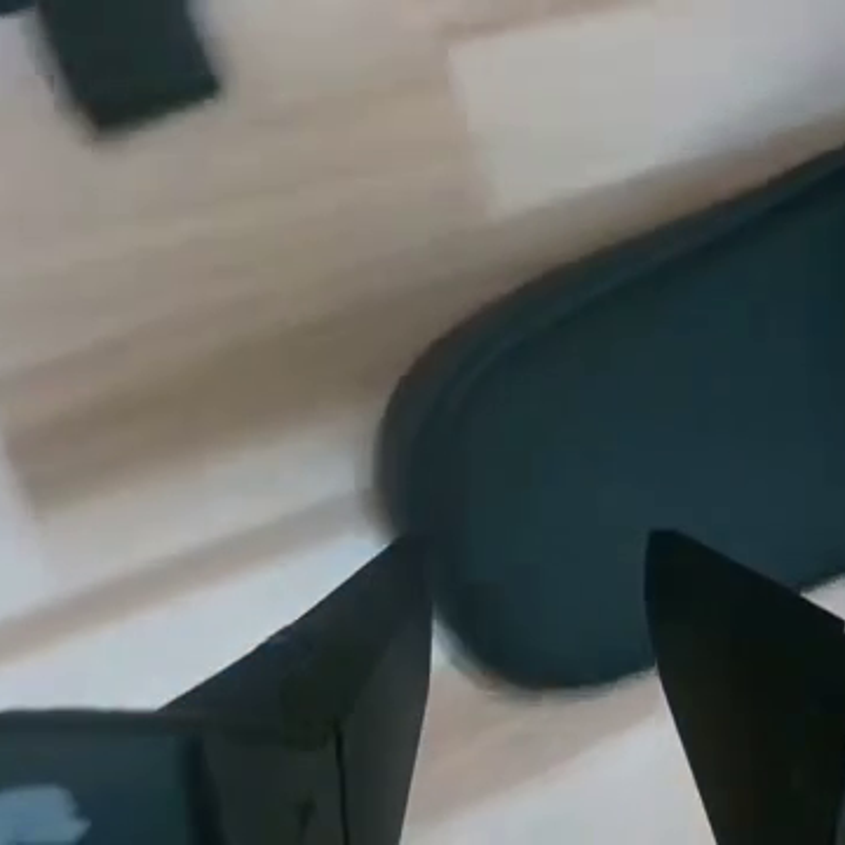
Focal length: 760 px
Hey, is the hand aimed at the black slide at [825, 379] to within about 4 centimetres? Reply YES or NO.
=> NO.
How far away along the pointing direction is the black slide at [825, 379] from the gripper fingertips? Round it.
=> Something like 5 centimetres.
